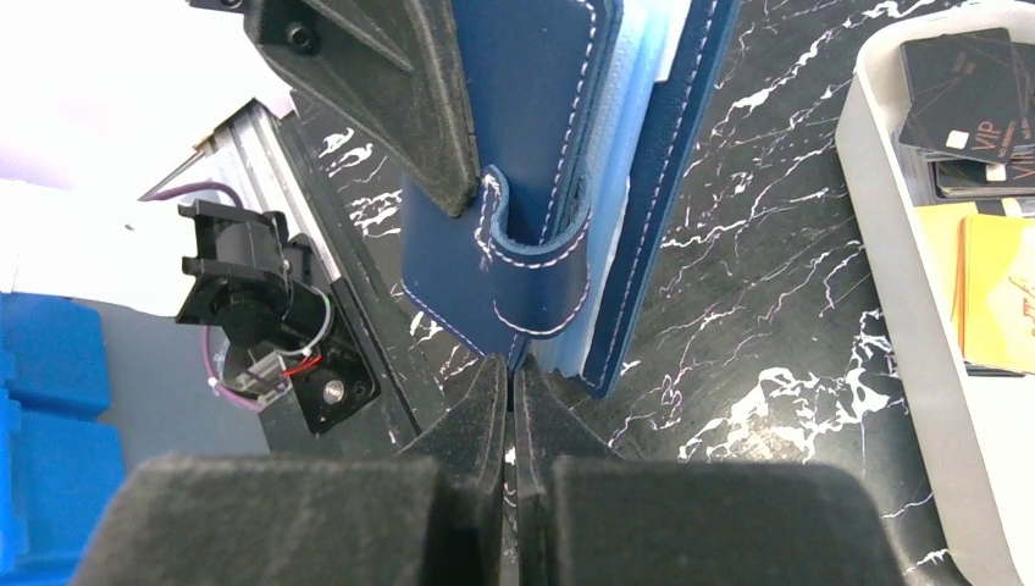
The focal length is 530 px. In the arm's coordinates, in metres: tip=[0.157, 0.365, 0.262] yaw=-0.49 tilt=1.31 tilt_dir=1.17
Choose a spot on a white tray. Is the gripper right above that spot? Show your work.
White tray: pixel (972, 412)
Going straight down, the gripper lands at: (490, 360)
Offset right in the picture ≈ 0.179 m
Offset up in the picture ≈ 0.006 m, after correcting for the viewing angle (in raw pixels, the point is below the landing spot)
Picture right, in the arm's axes = (cos(yaw), sin(yaw)) = (cos(-0.49), sin(-0.49)) = (0.882, -0.471)
Picture up, in the arm's axes = (-sin(yaw), cos(yaw)) = (0.471, 0.882)
Move = offset right × picture right + offset up × picture up = 0.179 × (0.882, -0.471) + 0.006 × (0.471, 0.882) = (0.161, -0.079) m
Target = tip + move = (0.157, 0.365) + (0.161, -0.079) = (0.318, 0.286) m
Distance to move = √(0.161² + (-0.079)²) = 0.179 m
Lined up (within 0.02 m)? 0.179 ≥ 0.02, so no
